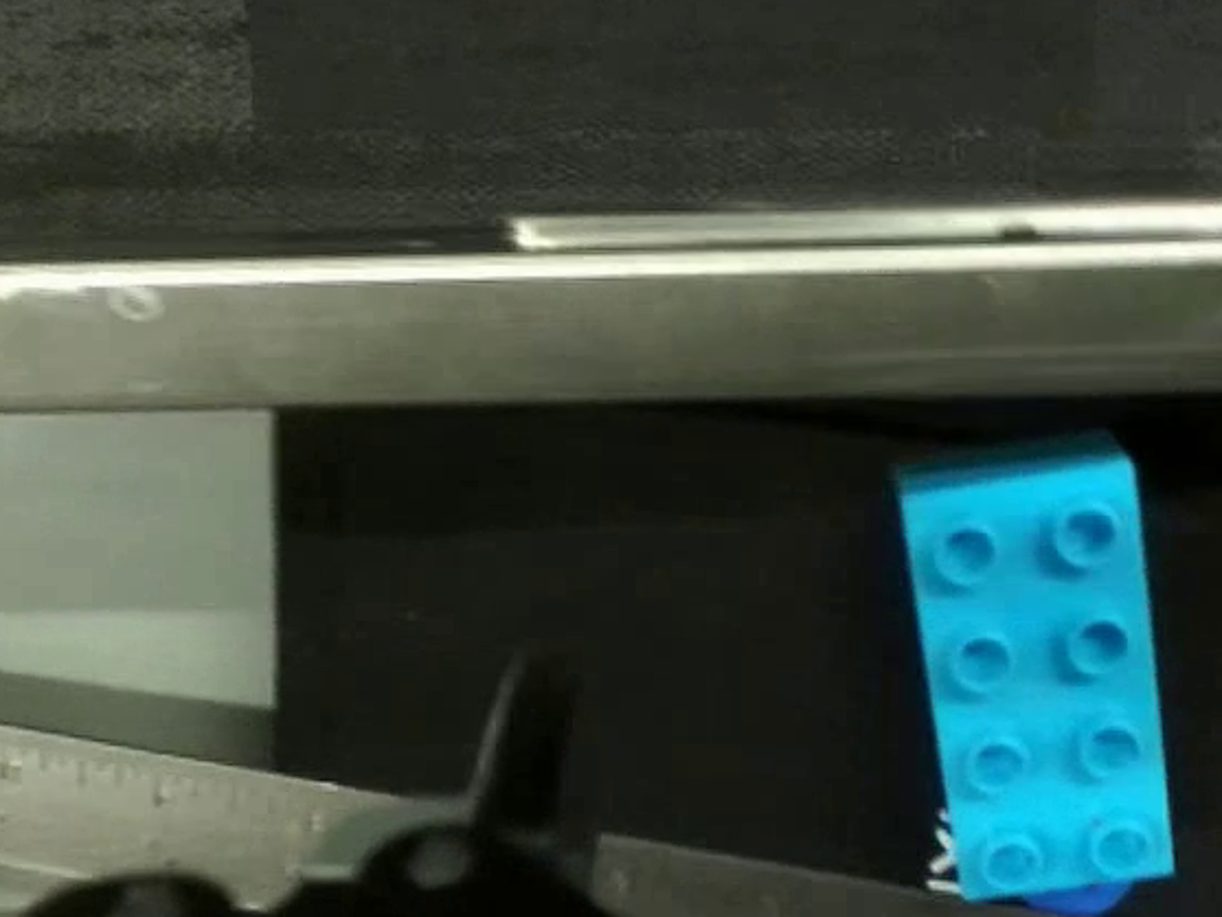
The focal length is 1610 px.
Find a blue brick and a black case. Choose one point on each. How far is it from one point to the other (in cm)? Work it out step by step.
Blue brick: at (1036, 676), depth ~ 25.3 cm
Black case: at (698, 641), depth ~ 27.3 cm
Gap in the image plane ~ 5.4 cm
Depth gap = 27.3 - 25.3 = 2.0 cm
Straight-line distance = sqrt(gap in the image plane**2 + depth gap**2) = sqrt(5.4**2 + 2.0**2) = 5.8 cm
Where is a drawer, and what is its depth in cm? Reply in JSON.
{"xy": [213, 343], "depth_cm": 20.2}
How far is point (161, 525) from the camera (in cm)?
29.2
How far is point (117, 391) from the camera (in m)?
0.203
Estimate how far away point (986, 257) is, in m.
0.205
